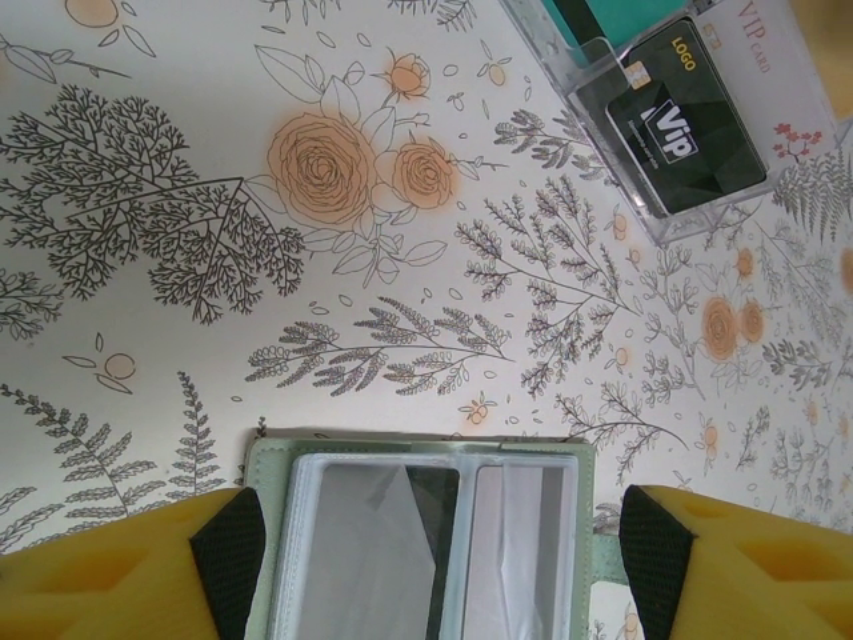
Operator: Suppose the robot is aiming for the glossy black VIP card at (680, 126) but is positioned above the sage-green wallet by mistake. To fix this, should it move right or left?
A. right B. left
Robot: A. right
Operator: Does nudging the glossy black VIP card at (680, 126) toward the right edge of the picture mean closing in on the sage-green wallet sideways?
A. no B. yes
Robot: A. no
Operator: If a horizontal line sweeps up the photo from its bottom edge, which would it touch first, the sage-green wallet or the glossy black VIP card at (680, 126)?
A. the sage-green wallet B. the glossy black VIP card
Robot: A. the sage-green wallet
